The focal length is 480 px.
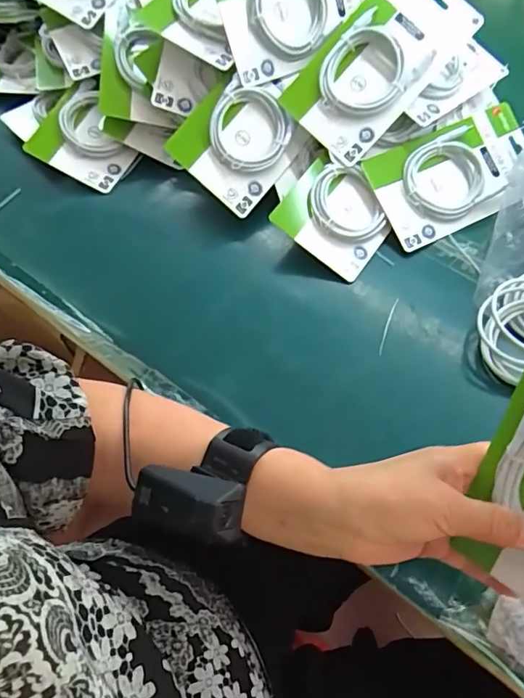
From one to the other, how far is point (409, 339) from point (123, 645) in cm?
32.9

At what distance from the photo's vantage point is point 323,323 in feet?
1.49

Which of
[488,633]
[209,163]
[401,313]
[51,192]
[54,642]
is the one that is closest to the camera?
[54,642]

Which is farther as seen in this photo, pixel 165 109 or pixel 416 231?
pixel 165 109

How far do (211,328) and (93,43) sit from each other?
365 mm

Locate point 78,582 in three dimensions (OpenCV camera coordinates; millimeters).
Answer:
(-91, 116, 232)

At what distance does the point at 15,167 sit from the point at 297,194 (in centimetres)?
32.2

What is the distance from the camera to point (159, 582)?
1.266ft

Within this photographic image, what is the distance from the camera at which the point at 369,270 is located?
48.0cm

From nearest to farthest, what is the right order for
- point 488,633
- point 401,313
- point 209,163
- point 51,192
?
1. point 488,633
2. point 401,313
3. point 209,163
4. point 51,192

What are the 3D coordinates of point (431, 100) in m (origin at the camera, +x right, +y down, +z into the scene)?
(0.170, -0.245, 0.505)

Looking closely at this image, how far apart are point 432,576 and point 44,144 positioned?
57.2cm

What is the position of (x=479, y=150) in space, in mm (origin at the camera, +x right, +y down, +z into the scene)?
(221, -198, 506)

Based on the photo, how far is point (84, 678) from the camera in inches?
7.69

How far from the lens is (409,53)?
1.616 ft

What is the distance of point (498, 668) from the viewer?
11.63 inches

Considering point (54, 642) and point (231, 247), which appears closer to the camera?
point (54, 642)

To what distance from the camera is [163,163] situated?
57.1 cm

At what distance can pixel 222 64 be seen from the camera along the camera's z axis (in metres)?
0.51

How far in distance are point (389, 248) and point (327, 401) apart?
0.18 metres

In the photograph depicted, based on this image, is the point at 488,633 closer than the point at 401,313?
Yes

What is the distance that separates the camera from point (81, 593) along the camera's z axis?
229 mm

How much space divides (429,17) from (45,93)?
1.419 feet
